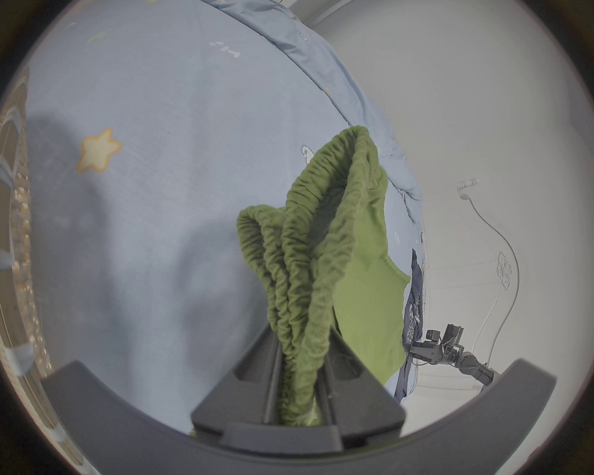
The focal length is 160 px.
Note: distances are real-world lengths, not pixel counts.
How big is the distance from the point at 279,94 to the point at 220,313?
0.950 ft

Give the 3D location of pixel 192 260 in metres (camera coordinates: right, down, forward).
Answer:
(-0.071, 0.016, 0.096)

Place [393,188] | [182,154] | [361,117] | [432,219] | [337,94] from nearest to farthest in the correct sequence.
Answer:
[182,154] → [337,94] → [361,117] → [393,188] → [432,219]

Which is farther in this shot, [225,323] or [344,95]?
[344,95]

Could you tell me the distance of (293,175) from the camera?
0.586 feet

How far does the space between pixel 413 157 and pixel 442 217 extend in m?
0.814

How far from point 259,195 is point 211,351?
0.439 ft

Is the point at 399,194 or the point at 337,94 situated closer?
the point at 337,94

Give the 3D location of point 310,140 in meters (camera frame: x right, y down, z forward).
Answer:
(0.020, -0.147, 0.218)

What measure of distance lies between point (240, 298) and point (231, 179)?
0.098 meters

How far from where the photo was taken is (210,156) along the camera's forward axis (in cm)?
11.5

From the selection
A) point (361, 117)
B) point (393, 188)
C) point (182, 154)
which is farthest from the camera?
point (393, 188)

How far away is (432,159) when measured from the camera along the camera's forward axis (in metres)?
1.193

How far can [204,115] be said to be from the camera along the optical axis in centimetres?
11.2

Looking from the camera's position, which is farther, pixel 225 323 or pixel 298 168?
pixel 298 168

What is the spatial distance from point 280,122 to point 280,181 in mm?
93

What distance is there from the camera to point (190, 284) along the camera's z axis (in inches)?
3.64

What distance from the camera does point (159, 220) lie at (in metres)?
0.085

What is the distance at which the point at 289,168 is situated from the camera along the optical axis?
0.176 meters

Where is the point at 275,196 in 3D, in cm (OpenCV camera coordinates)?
(-2.2, -4.1, 15.5)

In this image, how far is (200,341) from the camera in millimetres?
88

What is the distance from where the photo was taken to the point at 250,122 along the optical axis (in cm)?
14.8

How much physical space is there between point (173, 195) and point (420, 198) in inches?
40.41
